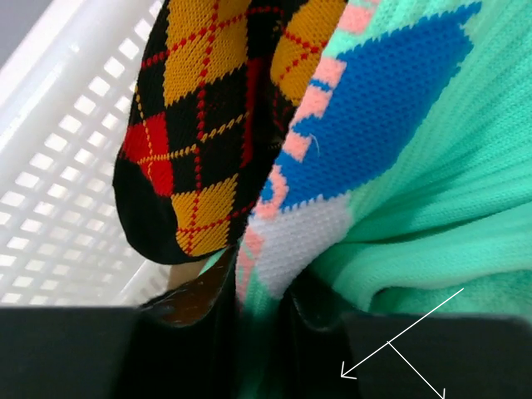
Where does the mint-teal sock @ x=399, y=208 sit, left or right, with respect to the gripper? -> Confirmed: right.
